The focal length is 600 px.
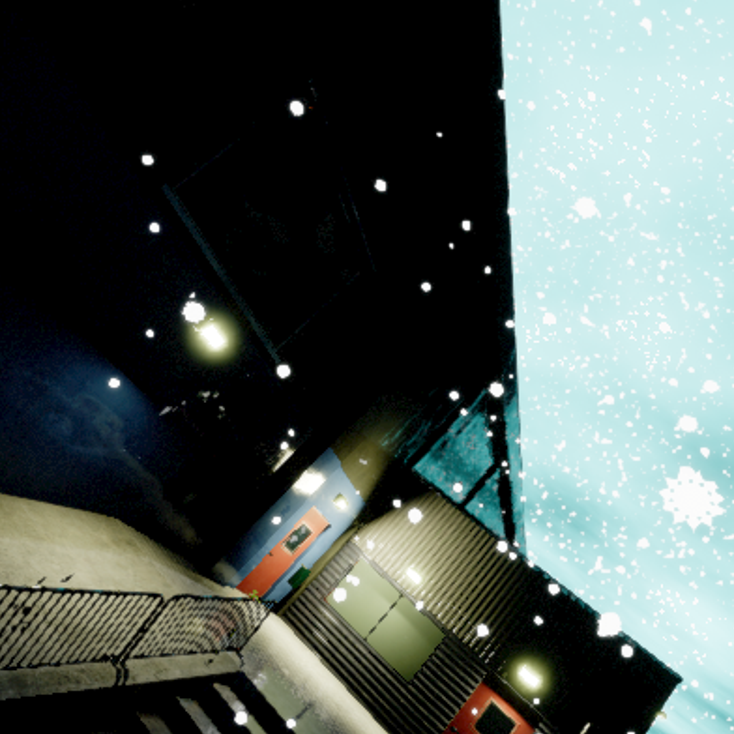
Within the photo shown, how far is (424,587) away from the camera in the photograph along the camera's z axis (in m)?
14.7

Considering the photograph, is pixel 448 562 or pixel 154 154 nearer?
pixel 154 154

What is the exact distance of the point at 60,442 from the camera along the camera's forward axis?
8693mm

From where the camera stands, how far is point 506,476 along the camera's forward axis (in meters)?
22.3

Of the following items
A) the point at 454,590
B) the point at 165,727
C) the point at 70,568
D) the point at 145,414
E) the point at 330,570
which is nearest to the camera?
the point at 165,727

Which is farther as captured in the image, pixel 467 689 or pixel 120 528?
pixel 467 689

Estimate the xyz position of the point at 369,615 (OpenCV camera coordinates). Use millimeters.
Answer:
(134, 6318, 14769)

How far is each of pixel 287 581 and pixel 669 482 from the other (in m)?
14.3

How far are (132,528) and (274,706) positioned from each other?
413cm

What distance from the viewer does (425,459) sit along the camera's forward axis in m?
16.8

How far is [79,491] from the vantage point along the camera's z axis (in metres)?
9.34

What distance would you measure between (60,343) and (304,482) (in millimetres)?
6105

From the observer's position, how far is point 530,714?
12662 millimetres

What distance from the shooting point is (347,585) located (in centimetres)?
1533

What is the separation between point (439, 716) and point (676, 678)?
5258 millimetres

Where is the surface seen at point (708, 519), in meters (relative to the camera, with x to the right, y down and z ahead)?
(1.06, 0.48, 1.74)

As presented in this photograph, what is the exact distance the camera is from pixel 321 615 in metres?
15.0

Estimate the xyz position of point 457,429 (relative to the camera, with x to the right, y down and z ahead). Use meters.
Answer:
(2.75, 1.97, 17.41)

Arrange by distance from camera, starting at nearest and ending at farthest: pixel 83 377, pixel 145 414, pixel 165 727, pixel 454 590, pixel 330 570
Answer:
1. pixel 165 727
2. pixel 83 377
3. pixel 145 414
4. pixel 454 590
5. pixel 330 570

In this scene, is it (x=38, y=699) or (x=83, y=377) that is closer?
(x=38, y=699)

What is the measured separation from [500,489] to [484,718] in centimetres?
1186

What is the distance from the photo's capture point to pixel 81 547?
27.8ft

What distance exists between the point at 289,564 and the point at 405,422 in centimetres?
454
